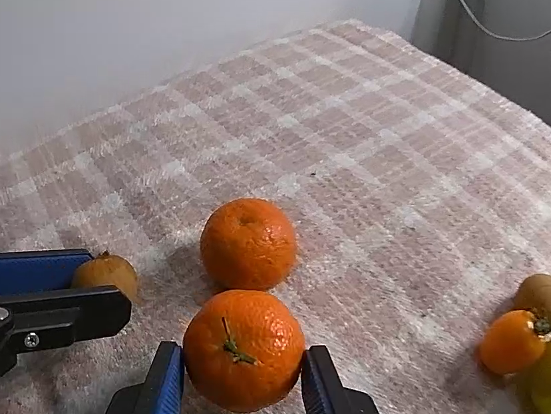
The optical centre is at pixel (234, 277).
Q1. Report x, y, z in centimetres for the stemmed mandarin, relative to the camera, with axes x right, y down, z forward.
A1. (0.2, 2.7, 10.9)

